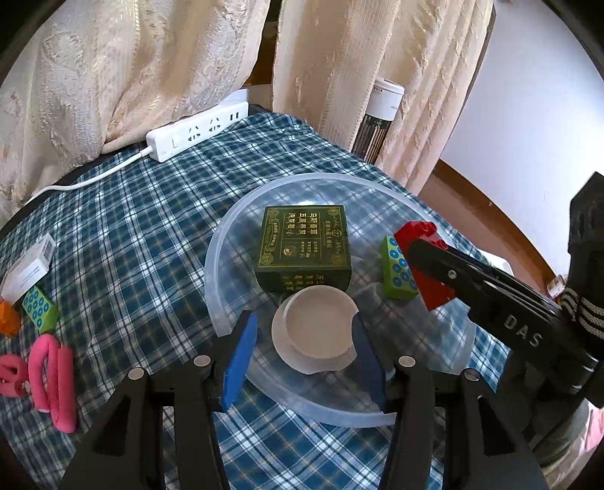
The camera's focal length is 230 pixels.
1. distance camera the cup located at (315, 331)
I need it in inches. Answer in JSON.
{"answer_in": 5.4}
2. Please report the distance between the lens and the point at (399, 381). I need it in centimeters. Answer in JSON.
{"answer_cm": 6.7}
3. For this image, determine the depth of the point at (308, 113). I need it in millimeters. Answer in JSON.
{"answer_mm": 449}
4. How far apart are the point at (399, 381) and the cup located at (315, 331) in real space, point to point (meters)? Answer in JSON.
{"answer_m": 0.074}
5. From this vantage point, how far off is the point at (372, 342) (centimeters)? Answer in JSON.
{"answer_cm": 9.0}
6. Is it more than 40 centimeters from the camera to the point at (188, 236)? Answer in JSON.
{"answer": false}
